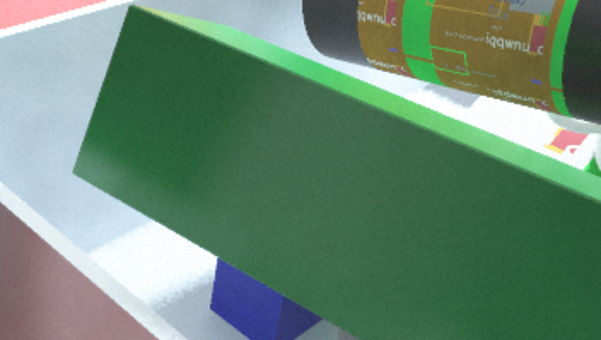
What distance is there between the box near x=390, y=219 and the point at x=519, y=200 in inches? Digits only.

1.5

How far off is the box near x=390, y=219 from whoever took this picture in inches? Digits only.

10.8

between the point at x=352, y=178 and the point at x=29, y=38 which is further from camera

point at x=29, y=38

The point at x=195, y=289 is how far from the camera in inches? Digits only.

19.9

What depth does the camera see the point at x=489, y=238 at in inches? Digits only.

10.4

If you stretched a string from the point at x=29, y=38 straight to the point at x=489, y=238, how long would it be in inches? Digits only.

9.8

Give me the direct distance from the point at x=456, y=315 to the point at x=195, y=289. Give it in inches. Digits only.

10.3

